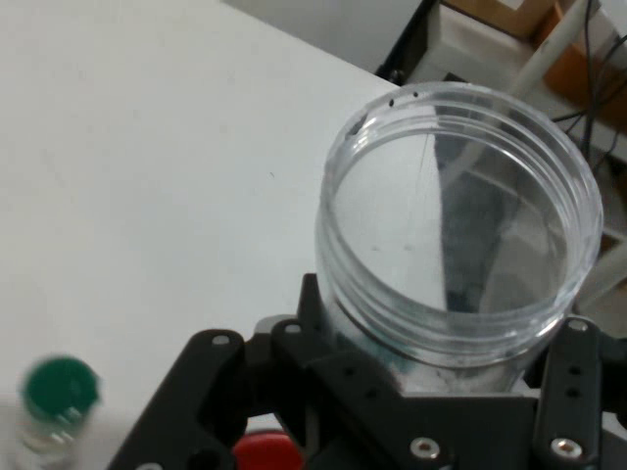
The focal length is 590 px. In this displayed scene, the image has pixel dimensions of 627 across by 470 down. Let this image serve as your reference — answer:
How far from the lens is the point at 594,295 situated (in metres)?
0.839

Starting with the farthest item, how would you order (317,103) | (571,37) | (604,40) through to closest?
(604,40), (571,37), (317,103)

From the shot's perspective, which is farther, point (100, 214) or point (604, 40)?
point (604, 40)

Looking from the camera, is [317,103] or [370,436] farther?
[317,103]

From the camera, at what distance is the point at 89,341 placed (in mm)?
421

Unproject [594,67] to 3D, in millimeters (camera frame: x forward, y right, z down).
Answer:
(1163, 544, -326)

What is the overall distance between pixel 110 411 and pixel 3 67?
33.1 cm

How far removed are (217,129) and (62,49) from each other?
0.164 meters

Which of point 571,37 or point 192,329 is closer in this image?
point 192,329

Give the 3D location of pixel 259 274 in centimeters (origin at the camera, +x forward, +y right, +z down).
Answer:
(52.0, -4.8, 3.6)

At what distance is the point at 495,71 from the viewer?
122.1 cm

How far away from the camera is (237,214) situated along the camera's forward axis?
0.549 metres

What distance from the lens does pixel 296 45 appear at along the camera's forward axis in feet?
2.528

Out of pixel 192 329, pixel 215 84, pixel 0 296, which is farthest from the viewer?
pixel 215 84

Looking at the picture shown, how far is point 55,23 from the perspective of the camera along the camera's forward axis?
1.947ft

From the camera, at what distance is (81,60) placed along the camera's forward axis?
22.82 inches

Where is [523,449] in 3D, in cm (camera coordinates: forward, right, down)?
(10.3, 3.6, 3.7)

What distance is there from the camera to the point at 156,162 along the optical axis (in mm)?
545

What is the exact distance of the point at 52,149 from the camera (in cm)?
50.4

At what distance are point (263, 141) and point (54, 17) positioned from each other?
24.0 centimetres

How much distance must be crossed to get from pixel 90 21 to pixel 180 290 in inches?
12.85

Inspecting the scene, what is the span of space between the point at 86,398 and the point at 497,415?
0.803 ft

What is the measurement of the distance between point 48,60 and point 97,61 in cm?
4.6
